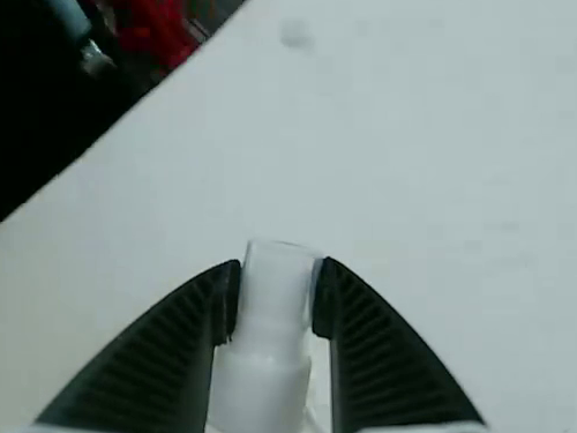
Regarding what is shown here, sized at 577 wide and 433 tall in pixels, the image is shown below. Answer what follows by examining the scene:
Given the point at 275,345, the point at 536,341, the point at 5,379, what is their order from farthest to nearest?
1. the point at 5,379
2. the point at 536,341
3. the point at 275,345

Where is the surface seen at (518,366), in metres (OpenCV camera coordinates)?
(0.130, 0.085, 0.295)

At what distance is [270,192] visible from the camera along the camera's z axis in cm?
37.5

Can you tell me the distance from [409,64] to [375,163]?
0.269ft

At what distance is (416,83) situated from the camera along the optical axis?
37.5 cm

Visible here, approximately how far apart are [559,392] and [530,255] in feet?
0.26

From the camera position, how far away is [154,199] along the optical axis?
39.7 cm

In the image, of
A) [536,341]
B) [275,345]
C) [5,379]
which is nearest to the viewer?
[275,345]

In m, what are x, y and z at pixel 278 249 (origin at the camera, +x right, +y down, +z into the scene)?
(-0.003, 0.009, 0.145)

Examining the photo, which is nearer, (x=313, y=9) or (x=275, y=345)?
(x=275, y=345)

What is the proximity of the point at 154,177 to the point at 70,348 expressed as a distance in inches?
5.42

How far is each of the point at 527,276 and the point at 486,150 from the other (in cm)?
8.7

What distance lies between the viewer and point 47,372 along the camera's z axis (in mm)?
366

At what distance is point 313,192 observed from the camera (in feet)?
1.20

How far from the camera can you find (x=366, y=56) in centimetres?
39.4

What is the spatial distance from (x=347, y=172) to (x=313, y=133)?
0.141 ft

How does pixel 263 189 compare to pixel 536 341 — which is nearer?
pixel 536 341

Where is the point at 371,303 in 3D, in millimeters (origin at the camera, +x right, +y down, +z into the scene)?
(19, 20, 120)

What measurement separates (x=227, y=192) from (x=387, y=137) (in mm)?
121

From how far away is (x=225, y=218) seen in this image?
14.81 inches

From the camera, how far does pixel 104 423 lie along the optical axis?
82 millimetres

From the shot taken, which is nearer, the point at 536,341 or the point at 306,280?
the point at 306,280

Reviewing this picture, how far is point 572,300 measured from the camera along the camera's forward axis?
11.80 inches
